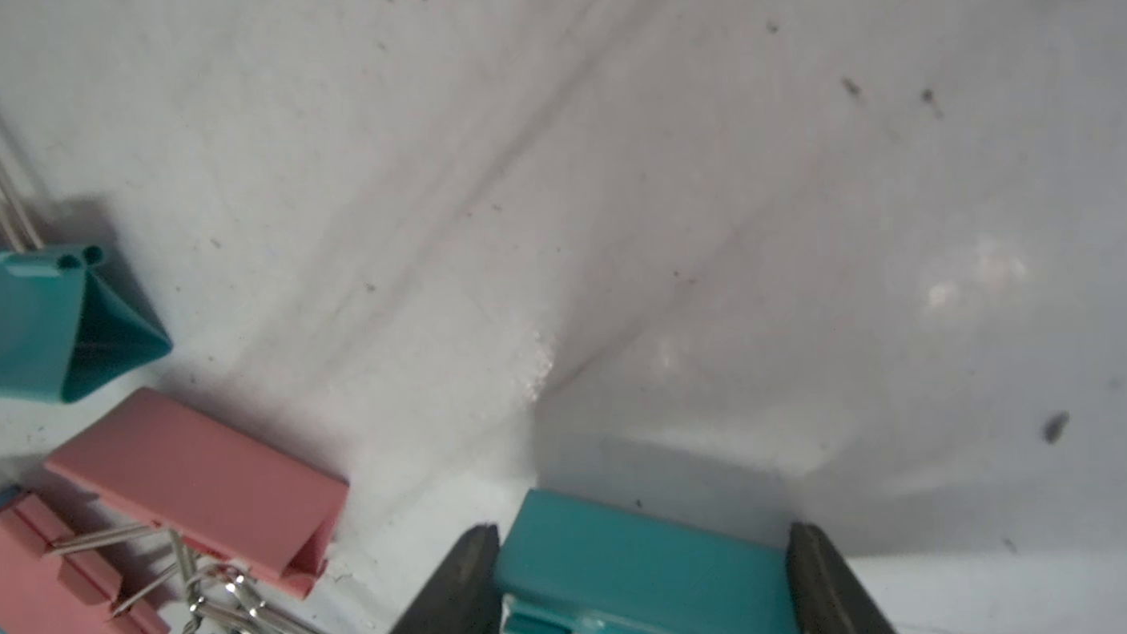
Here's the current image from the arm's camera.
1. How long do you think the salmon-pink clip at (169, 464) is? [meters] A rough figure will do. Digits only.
0.05
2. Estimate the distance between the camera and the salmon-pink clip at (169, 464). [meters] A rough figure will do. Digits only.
0.11
